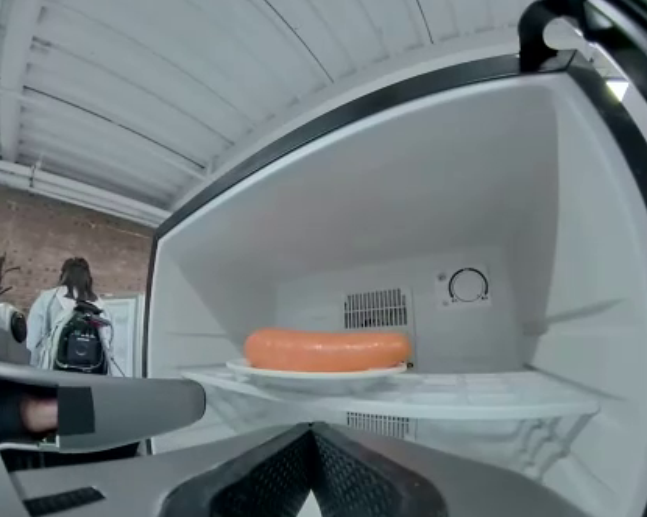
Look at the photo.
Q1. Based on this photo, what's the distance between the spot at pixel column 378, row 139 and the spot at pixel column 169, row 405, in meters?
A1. 0.18

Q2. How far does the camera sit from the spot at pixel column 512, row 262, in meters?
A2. 0.22

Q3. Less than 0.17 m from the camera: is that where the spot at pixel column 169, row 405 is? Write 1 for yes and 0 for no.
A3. 1

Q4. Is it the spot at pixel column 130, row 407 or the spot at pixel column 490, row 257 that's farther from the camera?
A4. spot at pixel column 490, row 257

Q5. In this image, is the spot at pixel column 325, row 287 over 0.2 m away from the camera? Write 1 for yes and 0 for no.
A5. 1

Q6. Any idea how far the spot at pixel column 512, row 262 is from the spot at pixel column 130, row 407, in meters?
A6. 0.33

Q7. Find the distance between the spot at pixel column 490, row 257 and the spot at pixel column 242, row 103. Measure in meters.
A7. 2.05

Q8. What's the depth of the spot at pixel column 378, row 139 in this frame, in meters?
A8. 0.13

